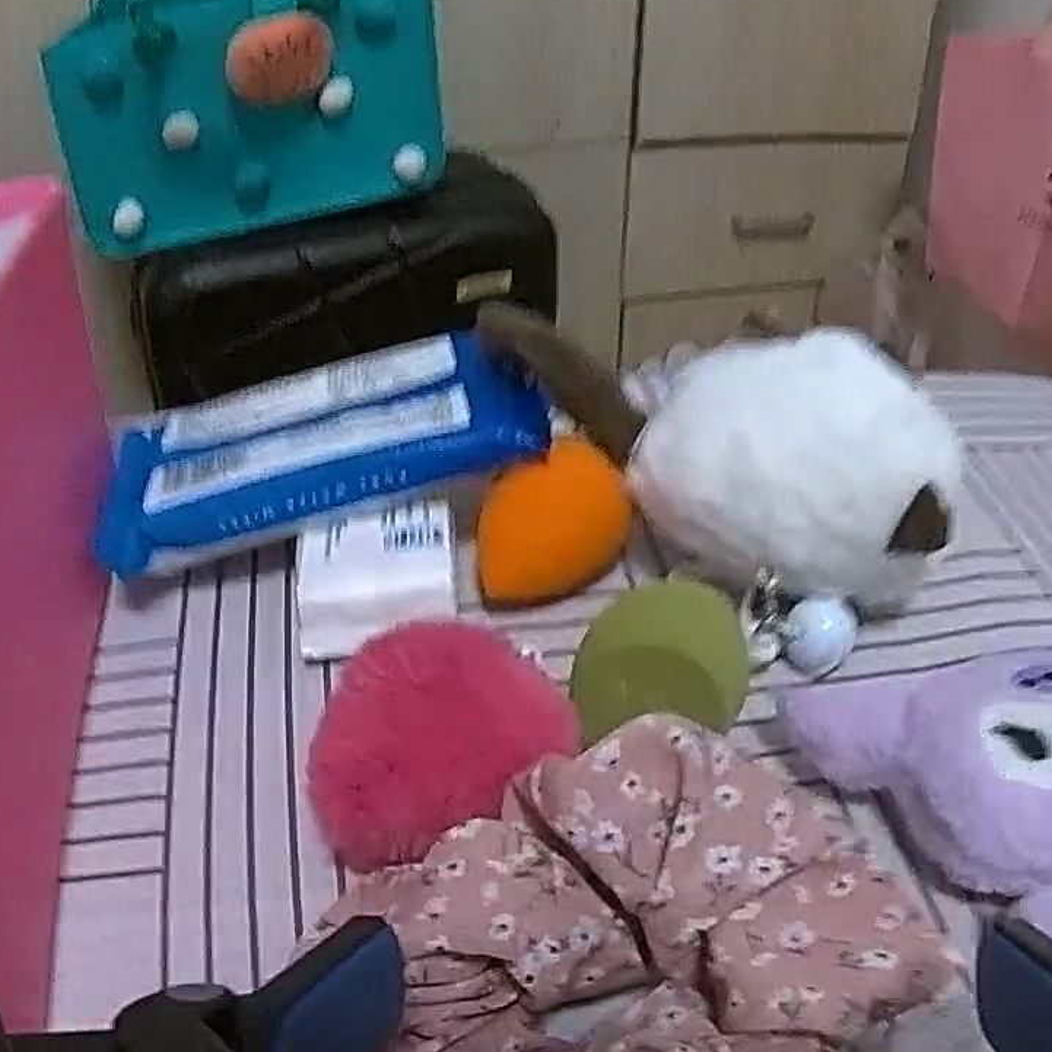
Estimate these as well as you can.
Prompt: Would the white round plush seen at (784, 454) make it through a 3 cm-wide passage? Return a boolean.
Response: False

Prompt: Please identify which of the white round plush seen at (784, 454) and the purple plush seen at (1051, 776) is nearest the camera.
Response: The purple plush is nearer the lens.

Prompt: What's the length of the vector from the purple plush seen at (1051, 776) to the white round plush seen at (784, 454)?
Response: Just about 9.6 cm.

